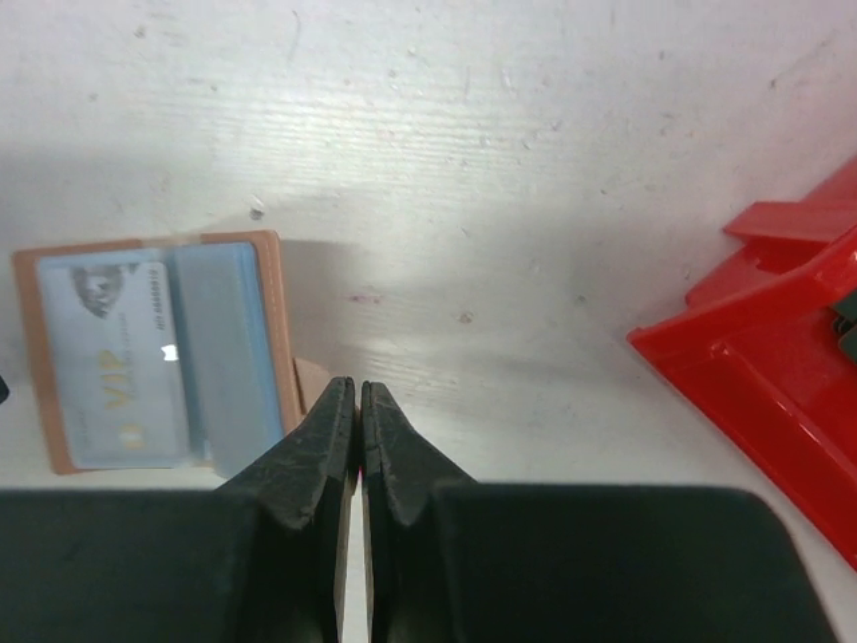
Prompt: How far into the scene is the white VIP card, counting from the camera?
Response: Its depth is about 23.7 centimetres.

